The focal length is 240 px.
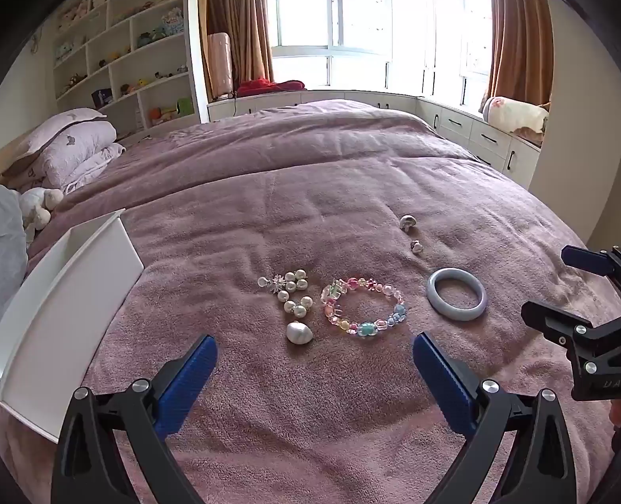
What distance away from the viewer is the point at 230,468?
0.373ft

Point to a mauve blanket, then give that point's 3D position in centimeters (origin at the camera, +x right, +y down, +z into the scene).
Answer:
(311,410), at (0.0, 11.7, 15.2)

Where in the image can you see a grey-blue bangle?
(456, 294)

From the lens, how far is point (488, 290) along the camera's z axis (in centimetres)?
22.3

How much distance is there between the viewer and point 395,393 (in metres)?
0.156

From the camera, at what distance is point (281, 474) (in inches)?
4.42

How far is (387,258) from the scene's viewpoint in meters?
0.270

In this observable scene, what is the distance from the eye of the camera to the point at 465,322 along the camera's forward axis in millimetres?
198

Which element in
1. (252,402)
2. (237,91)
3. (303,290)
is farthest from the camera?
(237,91)

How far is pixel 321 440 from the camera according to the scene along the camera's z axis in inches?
5.30

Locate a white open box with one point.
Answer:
[65, 307]

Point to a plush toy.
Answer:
[37, 205]

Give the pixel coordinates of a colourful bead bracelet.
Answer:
[364,307]

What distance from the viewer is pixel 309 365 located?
18.2cm

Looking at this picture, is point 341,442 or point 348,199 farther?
point 348,199

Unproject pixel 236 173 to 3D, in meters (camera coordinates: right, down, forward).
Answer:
(-0.158, -0.169, 0.484)

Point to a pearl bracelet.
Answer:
(293, 290)

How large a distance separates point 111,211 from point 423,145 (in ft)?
2.706

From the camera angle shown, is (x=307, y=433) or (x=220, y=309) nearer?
(x=307, y=433)

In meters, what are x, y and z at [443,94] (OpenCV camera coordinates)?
(1.486, -1.815, 2.015)

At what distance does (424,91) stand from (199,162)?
2.880 meters

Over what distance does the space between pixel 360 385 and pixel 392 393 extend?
0.086ft

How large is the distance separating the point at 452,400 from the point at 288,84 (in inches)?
79.11
